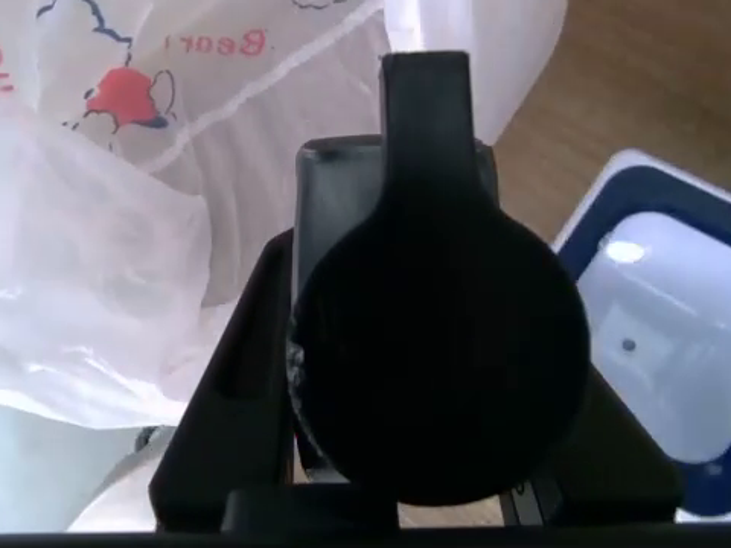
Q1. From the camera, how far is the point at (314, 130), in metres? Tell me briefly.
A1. Maybe 0.282 m.

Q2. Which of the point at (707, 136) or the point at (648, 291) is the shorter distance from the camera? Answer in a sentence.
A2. The point at (648, 291) is closer.

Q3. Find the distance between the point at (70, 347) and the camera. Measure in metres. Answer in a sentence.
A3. That's 0.209 m.

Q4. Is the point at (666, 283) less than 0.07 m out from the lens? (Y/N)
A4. N

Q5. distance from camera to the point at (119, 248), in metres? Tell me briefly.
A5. Somewhere near 0.257 m.

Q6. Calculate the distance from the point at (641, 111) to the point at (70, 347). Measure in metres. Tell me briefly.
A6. About 0.284 m.

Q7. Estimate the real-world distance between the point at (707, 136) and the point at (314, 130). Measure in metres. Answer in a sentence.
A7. I get 0.191 m.

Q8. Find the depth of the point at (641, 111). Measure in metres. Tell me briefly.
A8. Depth: 0.246 m.

